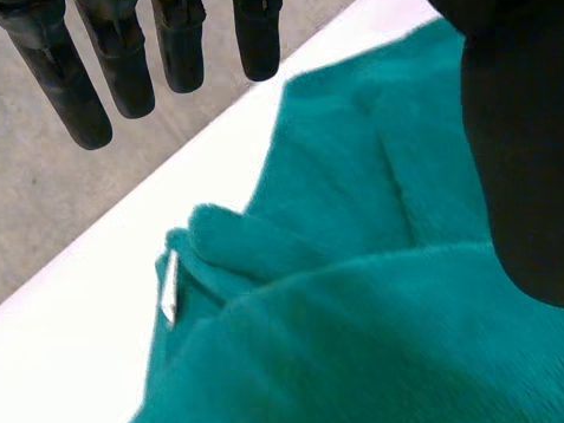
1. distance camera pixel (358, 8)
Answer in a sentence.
The distance between the lens and pixel (358, 8) is 79.8 centimeters.
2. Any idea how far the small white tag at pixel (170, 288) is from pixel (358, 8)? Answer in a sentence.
The estimated distance from pixel (358, 8) to the small white tag at pixel (170, 288) is 60.8 centimeters.
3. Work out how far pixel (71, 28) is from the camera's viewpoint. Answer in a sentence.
Measured from the camera, pixel (71, 28) is 63.3 centimeters away.
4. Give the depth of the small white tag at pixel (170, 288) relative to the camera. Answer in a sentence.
The camera is separated from the small white tag at pixel (170, 288) by 40.7 centimeters.
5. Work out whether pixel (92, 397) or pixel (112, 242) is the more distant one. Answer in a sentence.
Looking at pixel (92, 397) and pixel (112, 242), the one further back is pixel (112, 242).
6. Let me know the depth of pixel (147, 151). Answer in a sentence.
Along the camera's viewing axis, pixel (147, 151) is 71.9 centimeters out.
